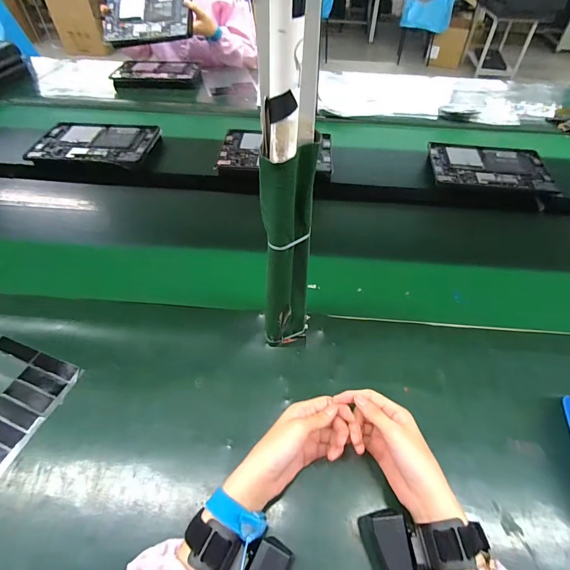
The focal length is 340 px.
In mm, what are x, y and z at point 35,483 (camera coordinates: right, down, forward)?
(-281, 224, 399)

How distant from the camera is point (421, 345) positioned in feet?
1.599

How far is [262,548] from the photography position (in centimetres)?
31.8

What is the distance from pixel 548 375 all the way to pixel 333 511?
34.5 cm

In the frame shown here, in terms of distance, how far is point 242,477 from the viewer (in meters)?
0.338

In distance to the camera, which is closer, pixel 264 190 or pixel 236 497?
pixel 264 190

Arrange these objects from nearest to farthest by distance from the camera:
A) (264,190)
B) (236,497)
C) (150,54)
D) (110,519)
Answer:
(264,190) < (236,497) < (110,519) < (150,54)

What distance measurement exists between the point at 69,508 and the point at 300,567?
254mm

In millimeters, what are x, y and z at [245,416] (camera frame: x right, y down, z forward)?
(-49, 164, 430)

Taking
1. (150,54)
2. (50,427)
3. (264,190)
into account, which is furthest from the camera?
(150,54)

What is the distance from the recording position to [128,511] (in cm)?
37.8

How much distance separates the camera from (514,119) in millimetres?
857

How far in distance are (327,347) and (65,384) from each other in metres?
0.354

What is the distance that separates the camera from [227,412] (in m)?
0.432

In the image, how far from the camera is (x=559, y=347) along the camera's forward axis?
1.560ft

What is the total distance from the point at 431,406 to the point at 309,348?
175 mm

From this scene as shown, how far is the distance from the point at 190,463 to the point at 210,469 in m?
0.025

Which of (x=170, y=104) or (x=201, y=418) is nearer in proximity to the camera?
(x=201, y=418)

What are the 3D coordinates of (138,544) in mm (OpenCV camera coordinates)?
(-148, 264, 357)

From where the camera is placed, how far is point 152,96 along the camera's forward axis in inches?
40.09

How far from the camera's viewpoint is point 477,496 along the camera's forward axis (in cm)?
37.6

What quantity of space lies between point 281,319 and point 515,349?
0.346m

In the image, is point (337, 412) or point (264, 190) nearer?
point (264, 190)
